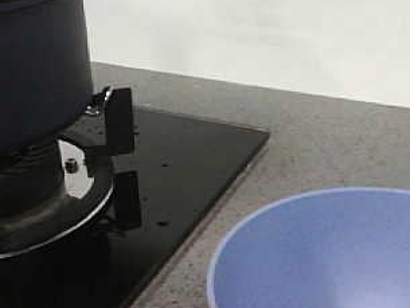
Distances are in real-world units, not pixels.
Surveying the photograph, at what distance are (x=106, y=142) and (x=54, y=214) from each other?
0.077 m

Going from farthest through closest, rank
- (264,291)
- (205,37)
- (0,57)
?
(205,37), (0,57), (264,291)

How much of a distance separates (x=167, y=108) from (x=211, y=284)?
0.358m

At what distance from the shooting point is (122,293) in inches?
14.18

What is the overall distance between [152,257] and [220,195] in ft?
0.288

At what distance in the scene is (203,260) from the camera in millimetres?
393

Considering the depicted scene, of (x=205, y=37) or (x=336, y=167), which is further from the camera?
(x=205, y=37)

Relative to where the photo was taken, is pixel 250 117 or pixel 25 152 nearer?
pixel 25 152

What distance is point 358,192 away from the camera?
0.319 meters

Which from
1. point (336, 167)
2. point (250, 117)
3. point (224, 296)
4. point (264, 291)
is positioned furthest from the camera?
point (250, 117)

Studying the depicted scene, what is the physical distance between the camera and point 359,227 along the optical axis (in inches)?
12.63

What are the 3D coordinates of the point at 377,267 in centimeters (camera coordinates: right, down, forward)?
(8.5, 5.6, 32.1)

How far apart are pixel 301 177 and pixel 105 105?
5.96 inches

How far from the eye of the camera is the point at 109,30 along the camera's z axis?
0.684 meters

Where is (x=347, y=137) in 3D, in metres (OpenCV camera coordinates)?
(0.117, -0.013, 0.540)

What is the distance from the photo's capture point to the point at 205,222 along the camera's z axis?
0.430 metres

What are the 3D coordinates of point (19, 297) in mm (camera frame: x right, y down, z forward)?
(-101, 78, 356)

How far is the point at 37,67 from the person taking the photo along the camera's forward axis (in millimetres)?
368

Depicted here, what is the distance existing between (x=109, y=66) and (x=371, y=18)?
10.60 inches

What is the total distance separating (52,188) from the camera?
0.434 m

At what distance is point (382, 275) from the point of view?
320mm

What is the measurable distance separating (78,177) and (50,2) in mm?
134

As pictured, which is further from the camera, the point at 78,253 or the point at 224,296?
the point at 78,253
